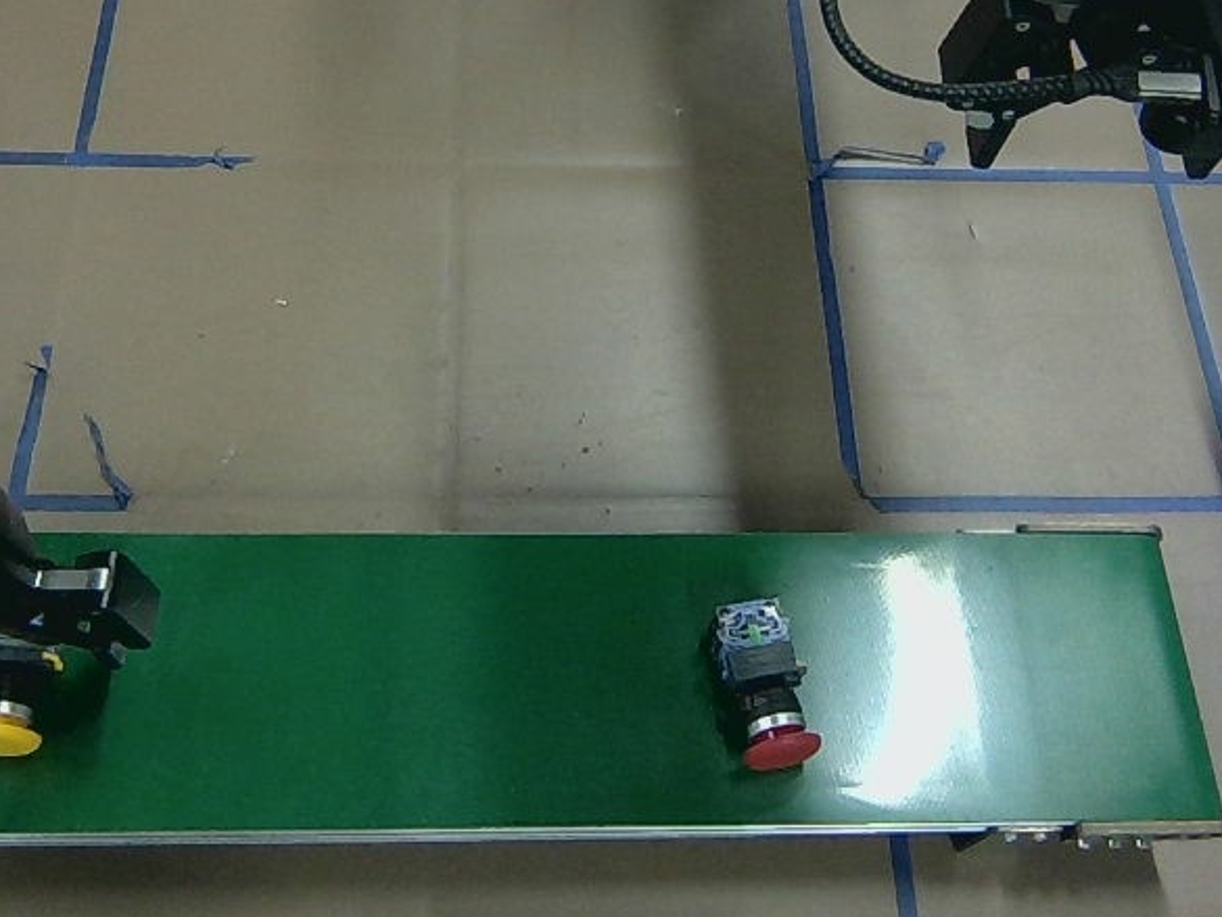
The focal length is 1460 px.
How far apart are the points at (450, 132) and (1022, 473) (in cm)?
43.0
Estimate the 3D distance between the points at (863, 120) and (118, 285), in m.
0.51
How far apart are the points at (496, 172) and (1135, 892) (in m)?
0.56
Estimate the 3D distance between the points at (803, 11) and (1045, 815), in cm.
57.4
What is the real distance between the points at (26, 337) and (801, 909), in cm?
55.9
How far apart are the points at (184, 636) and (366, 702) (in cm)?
10.0
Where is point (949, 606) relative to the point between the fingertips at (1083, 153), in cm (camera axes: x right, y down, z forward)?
-1.5, 22.5, 15.6
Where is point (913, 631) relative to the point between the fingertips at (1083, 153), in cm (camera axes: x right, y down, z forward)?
-3.6, 23.7, 15.0
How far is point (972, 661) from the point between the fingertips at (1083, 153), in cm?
28.6
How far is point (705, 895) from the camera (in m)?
0.75
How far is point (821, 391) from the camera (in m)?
0.90
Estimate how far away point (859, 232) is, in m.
0.96
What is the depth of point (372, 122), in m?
0.99
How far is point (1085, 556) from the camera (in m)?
0.78
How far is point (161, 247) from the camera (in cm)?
93.3
